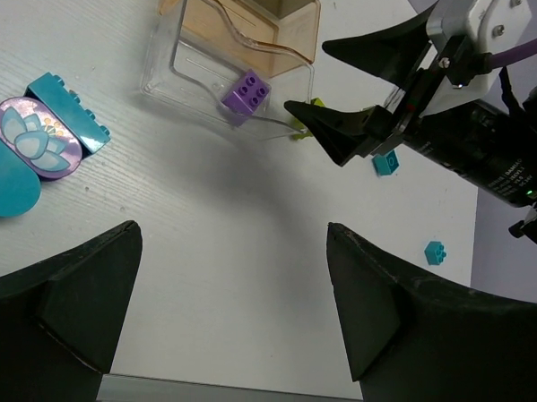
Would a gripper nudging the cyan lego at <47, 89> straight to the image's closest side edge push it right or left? left
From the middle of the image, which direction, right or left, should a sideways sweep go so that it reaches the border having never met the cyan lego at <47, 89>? right
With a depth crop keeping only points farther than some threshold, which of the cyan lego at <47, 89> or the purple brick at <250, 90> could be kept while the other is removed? the purple brick
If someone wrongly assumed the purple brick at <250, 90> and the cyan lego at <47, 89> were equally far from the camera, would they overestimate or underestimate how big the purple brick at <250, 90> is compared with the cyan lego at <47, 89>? underestimate
